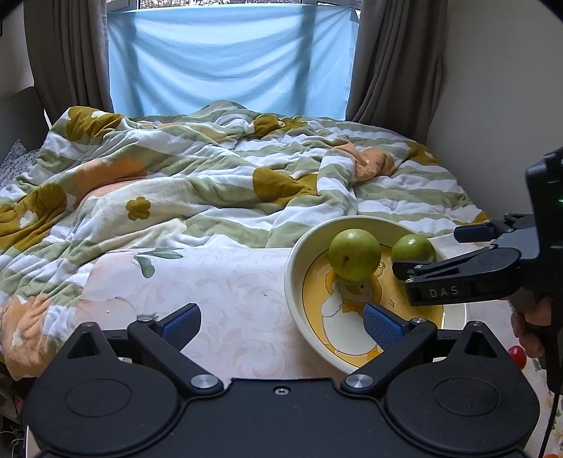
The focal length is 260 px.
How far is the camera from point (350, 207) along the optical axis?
616 millimetres

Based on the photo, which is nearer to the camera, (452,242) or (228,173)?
(452,242)

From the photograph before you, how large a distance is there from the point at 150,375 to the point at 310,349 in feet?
0.60

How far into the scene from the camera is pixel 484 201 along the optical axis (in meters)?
0.83

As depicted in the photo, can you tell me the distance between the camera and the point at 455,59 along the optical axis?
78.2 cm

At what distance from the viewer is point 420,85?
1027 mm

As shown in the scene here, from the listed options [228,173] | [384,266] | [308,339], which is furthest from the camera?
[228,173]

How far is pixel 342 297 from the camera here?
0.835 feet

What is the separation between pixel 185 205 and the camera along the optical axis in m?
0.60

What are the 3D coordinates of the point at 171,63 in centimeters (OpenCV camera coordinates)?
(-56.7, -93.2, 102.0)

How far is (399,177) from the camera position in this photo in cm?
79.8

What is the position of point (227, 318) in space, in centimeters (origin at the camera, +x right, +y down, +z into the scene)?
(-5.1, 6.8, 23.7)

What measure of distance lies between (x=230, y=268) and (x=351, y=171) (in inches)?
22.07

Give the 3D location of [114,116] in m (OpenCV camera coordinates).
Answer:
(-0.579, -0.448, 0.692)

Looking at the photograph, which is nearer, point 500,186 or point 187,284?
point 187,284

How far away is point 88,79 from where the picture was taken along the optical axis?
2.663 feet

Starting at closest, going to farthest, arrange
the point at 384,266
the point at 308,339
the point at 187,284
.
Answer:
the point at 308,339, the point at 187,284, the point at 384,266

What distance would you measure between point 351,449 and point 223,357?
0.627ft

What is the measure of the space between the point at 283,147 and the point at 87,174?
0.66 m

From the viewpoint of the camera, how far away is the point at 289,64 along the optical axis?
1117 millimetres

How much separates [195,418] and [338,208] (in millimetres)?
535

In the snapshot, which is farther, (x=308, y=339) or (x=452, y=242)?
(x=452, y=242)

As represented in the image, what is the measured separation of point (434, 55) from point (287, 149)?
933mm
